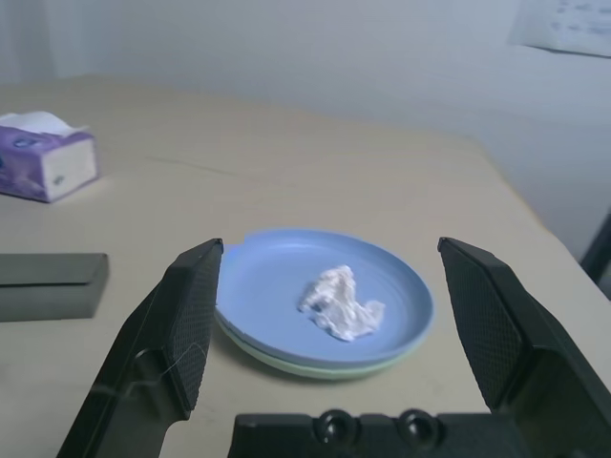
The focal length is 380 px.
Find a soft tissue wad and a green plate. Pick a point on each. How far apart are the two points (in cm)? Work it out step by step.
Soft tissue wad: at (340, 302), depth ≈ 32.7 cm
Green plate: at (316, 373), depth ≈ 26.7 cm
Offset in the image plane ≈ 4.5 cm
Depth offset = 32.7 - 26.7 = 6.0 cm
Total distance = sqrt(offset in the image plane^2 + depth offset^2) = sqrt(4.5^2 + 6.0^2) = 7.5 cm
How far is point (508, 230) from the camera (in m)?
0.596
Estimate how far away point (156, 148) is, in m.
0.672
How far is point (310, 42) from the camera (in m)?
1.102
